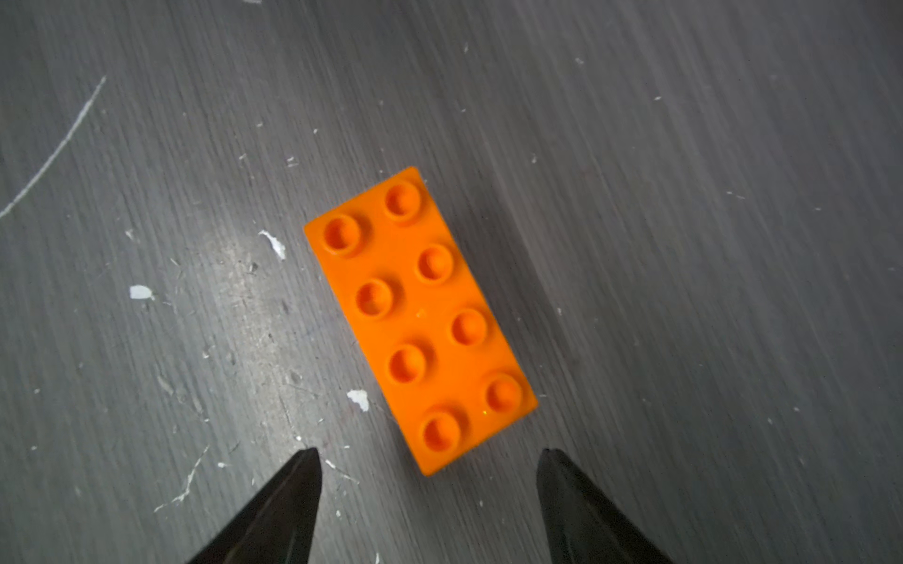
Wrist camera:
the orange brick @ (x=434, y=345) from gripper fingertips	41mm.
